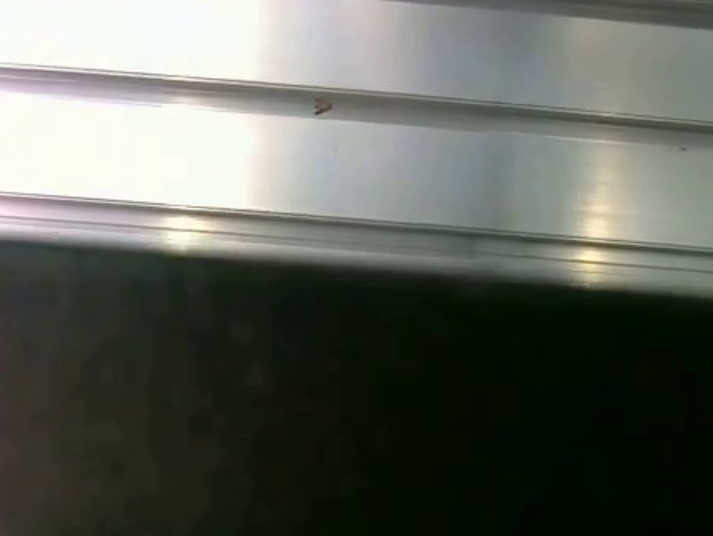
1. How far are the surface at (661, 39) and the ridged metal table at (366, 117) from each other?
97 millimeters
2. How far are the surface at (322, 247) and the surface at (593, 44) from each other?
108 millimeters
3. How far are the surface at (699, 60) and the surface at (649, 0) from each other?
25 millimeters
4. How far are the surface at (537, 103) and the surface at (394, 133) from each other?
46 millimeters
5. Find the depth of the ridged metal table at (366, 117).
206 millimeters
